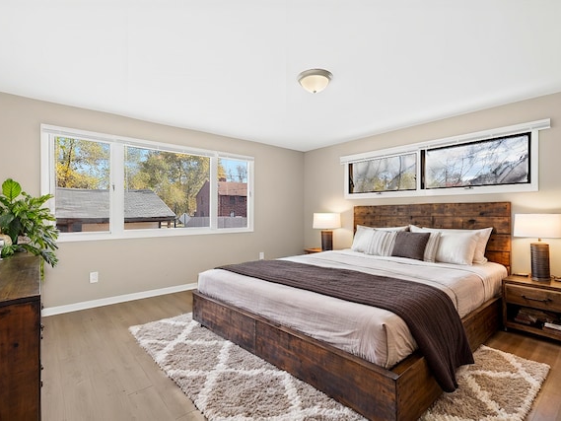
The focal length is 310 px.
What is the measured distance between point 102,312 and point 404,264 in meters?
3.37

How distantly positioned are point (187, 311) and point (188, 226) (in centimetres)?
143

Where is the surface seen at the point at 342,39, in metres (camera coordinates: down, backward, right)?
(-1.23, -2.22, 0.45)

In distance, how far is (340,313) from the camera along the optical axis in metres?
1.90

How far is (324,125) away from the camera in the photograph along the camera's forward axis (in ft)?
14.1

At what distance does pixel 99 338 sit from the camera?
2.83m

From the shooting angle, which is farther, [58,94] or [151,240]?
[151,240]

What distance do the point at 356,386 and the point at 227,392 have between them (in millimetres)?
831

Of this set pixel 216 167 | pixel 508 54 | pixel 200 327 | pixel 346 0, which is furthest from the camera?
pixel 216 167

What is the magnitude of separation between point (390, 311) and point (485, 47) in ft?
6.82

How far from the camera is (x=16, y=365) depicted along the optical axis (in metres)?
0.95

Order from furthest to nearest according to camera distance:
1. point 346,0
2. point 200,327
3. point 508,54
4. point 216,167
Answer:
1. point 216,167
2. point 200,327
3. point 508,54
4. point 346,0

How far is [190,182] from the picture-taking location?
4639mm

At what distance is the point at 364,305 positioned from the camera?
1.92 metres

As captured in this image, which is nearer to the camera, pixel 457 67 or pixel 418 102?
pixel 457 67

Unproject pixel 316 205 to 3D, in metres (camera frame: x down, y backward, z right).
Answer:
(-0.09, -5.68, 0.68)

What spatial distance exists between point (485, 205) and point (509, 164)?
0.51 meters

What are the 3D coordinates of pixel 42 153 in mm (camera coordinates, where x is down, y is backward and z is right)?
(-619, -3394, -2570)

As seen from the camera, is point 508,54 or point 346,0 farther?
point 508,54

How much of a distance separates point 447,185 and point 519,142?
0.87 m

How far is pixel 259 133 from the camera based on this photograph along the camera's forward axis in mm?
4737

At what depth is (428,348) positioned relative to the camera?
175 cm

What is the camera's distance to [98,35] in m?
2.21
